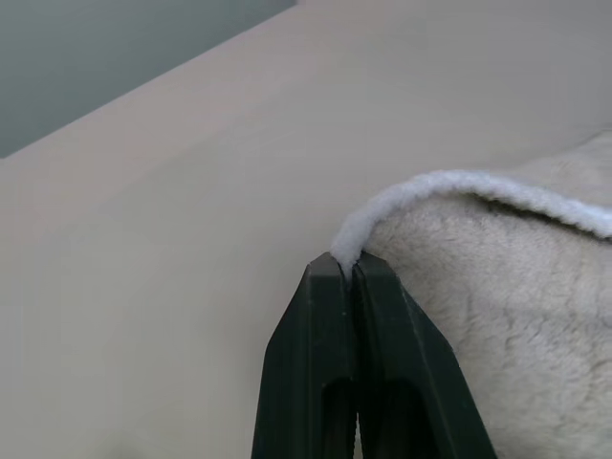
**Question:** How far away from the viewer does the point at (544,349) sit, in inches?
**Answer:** 3.4in

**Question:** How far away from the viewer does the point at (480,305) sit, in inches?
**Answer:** 3.5in

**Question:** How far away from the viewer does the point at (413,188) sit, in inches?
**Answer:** 3.4in

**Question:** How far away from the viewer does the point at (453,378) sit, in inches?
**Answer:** 2.4in

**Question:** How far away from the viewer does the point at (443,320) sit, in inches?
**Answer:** 3.5in

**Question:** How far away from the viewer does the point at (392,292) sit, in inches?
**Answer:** 2.8in

